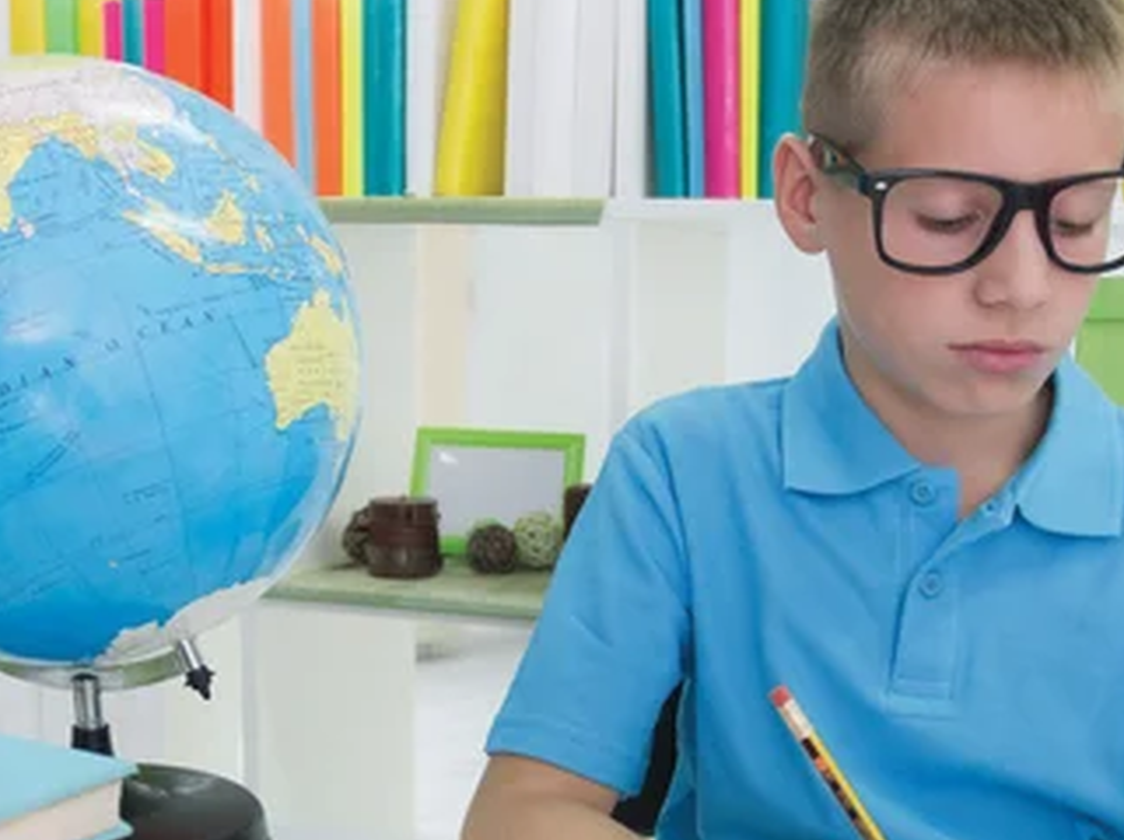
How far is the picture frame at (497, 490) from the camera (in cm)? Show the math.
Edge pixels: (410, 479), (584, 479)
Physical size ≈ 23.8 cm
Apparent size = 584 - 410 = 174 px
Focal length ≈ 1670 px
Depth = focal length · physical size / apparent size = 1670 · 23.8 / 174 = 228.4 cm
